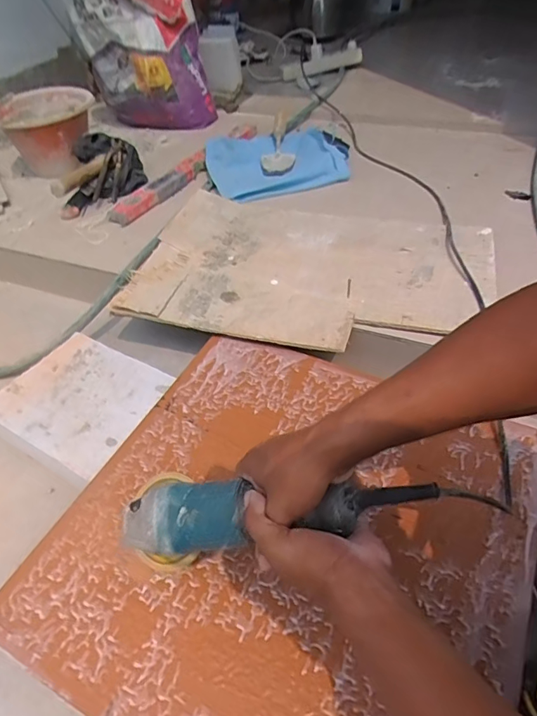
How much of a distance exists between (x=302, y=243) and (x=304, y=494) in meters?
0.61

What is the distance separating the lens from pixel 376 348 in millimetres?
757

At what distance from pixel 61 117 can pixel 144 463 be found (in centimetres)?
89.3

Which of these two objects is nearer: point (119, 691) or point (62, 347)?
point (119, 691)

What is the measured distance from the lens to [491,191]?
3.529ft

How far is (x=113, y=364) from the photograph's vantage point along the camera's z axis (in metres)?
0.75

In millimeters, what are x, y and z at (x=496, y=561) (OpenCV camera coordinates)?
(240, 214, 510)

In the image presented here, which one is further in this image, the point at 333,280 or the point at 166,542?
the point at 333,280

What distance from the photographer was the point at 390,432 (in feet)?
1.17

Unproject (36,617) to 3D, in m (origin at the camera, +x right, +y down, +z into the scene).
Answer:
(-0.237, 0.265, 0.488)

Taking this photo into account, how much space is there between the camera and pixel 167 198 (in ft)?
3.52

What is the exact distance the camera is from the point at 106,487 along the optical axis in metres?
0.59

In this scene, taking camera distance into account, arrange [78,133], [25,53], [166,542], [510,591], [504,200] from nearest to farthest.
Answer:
1. [166,542]
2. [510,591]
3. [504,200]
4. [78,133]
5. [25,53]

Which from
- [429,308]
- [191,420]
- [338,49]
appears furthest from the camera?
[338,49]

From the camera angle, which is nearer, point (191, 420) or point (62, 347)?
point (191, 420)

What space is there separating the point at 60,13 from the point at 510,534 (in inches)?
67.11

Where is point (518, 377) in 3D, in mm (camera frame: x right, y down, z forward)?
(163, 12, 314)

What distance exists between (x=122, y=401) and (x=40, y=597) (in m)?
0.27

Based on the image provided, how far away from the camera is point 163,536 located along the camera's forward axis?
1.449 feet

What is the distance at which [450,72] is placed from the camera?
1.57 metres

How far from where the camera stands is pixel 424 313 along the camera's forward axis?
0.74 meters

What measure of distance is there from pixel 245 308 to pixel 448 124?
0.93m

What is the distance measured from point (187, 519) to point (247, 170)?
934 mm
